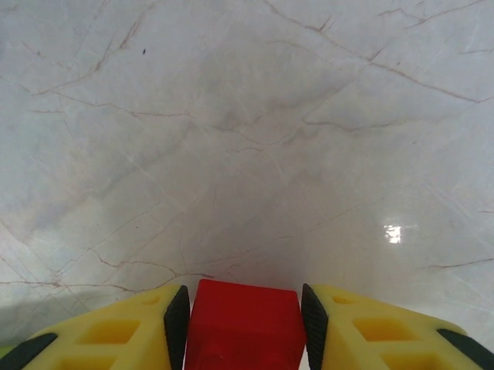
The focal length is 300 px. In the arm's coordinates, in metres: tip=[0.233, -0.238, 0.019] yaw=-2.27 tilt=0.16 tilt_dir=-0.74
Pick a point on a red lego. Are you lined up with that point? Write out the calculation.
Red lego: pixel (243, 336)
Going straight down, the gripper lands at: (245, 300)
Error right in the picture ≈ 0.000 m
Error up in the picture ≈ 0.000 m
Picture right, in the arm's axes = (cos(yaw), sin(yaw)) = (cos(-2.27), sin(-2.27)) = (-0.644, -0.765)
Picture up, in the arm's axes = (-sin(yaw), cos(yaw)) = (0.765, -0.644)
Move = error right · picture right + error up · picture up = 0.000 · (-0.644, -0.765) + 0.000 · (0.765, -0.644) = (0.000, 0.000) m
New position = tip + move = (0.233, -0.238) + (0.000, 0.000) = (0.233, -0.238) m
Distance to move = √(0.000² + 0.000²) = 0.000 m
Lined up (within 0.02 m)? 0.000 < 0.02, so yes
